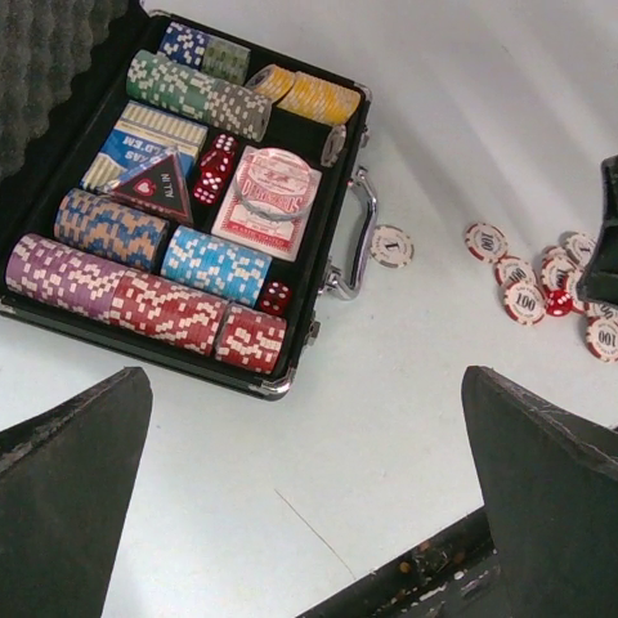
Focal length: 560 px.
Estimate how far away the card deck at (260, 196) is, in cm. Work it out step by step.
Real size ≈ 6.4 cm
Endpoints: (229, 185), (308, 213)
Apparent size = √((308 - 229)² + (213 - 185)²) = 84 px
Distance = focal length × real size / apparent size = 560 × 6.4 / 84 = 42.7 cm
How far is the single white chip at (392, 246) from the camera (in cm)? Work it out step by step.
Real size ≈ 3.6 cm
Endpoints: (371, 246), (412, 246)
Apparent size = 412 - 371 = 41 px
Distance = focal length × real size / apparent size = 560 × 3.6 / 41 = 49.2 cm
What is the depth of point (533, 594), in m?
0.10
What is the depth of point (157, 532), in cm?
33.7
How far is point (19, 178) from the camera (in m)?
0.37
